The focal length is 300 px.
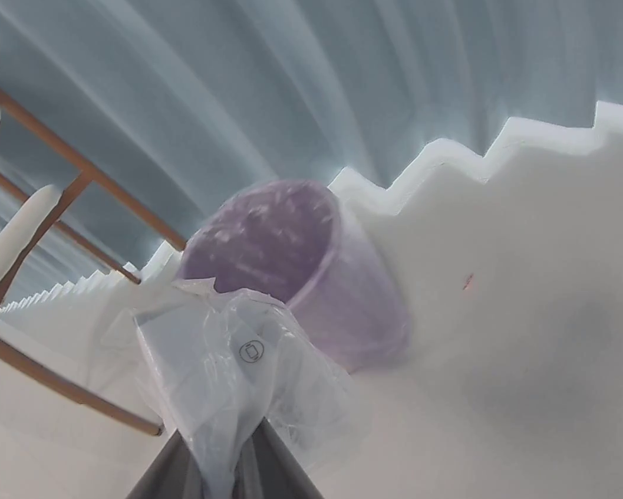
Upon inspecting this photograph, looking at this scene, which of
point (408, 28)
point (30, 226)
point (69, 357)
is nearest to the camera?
point (30, 226)

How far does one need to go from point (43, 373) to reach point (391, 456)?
0.531 m

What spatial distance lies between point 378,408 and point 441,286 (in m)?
0.210

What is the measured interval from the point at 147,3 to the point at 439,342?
2.249ft

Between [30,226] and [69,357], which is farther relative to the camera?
[69,357]

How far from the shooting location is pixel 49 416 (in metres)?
0.646

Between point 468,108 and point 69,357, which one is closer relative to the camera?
point 468,108

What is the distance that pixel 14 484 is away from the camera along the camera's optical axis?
0.502m

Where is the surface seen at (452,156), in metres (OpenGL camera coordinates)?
(0.306, 0.193, -0.635)

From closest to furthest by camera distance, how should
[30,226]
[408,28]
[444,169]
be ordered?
1. [30,226]
2. [408,28]
3. [444,169]

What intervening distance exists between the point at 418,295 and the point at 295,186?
0.877ft

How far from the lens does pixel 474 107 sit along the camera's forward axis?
0.502 meters

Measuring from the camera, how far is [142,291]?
84.9cm

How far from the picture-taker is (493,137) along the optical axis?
551mm

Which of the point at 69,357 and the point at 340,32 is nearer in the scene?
the point at 340,32

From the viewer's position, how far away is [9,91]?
0.404 meters

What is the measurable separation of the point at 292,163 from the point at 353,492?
594 mm

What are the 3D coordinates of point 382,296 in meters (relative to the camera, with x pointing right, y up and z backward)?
(0.089, -0.057, -0.384)

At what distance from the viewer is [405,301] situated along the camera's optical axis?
1.628 ft

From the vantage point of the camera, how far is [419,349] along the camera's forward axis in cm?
43.5

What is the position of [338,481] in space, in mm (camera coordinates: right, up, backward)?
(53, -302, -349)

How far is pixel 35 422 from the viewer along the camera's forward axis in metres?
0.658

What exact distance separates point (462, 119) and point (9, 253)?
2.630 feet
